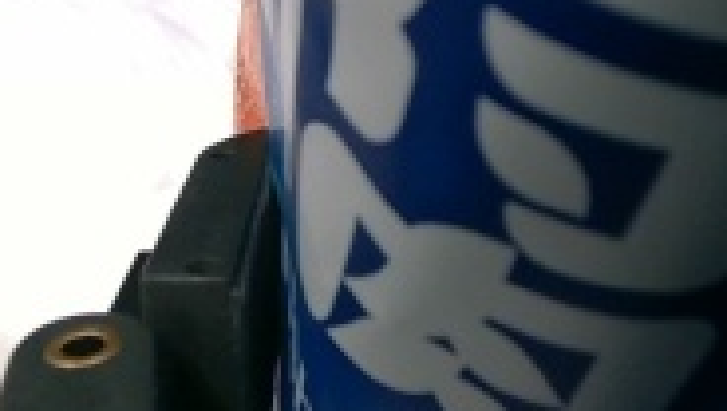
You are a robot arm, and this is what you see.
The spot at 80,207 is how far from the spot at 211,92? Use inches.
It's about 3 inches.

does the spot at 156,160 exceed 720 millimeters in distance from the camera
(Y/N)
N.

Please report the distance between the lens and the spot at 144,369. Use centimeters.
Roughly 7 centimeters.

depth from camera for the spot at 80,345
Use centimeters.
About 7 centimeters from the camera.

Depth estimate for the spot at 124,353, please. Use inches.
3 inches or so.

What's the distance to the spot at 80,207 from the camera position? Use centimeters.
Estimated at 37 centimeters.

